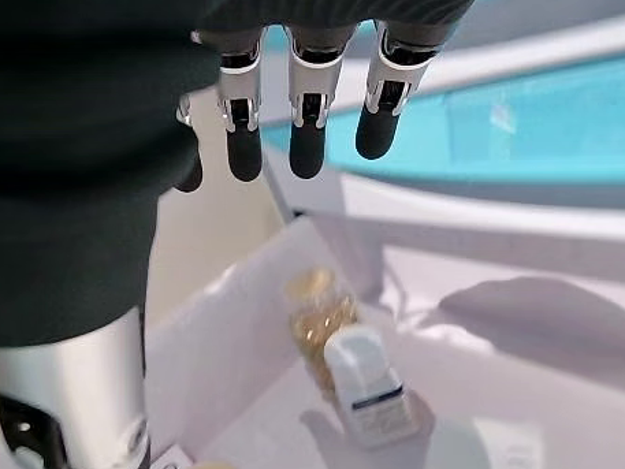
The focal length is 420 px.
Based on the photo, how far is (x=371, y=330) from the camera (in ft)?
0.860

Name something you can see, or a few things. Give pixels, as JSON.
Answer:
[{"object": "small white bottle", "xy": [367, 383]}]

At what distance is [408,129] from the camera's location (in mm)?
229

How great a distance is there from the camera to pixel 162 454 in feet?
0.897

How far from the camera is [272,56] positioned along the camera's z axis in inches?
11.84
